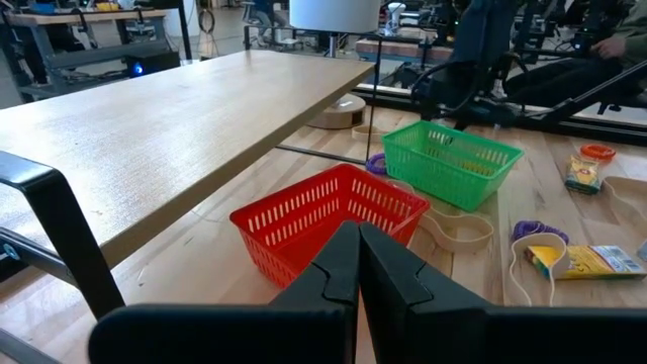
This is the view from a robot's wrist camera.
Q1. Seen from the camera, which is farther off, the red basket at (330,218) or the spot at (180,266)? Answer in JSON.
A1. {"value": "red basket at (330,218)"}

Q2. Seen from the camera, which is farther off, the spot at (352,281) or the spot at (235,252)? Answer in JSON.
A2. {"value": "spot at (235,252)"}

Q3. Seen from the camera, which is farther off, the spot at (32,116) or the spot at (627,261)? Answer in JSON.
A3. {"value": "spot at (627,261)"}

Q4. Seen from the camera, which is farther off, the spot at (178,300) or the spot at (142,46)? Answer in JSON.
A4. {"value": "spot at (142,46)"}

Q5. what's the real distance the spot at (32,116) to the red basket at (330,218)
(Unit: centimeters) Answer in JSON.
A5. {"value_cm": 27.0}

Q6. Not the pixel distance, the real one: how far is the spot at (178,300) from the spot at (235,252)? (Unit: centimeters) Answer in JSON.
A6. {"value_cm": 6.9}

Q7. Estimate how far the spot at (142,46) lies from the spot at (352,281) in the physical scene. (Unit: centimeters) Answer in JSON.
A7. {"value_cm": 406.0}

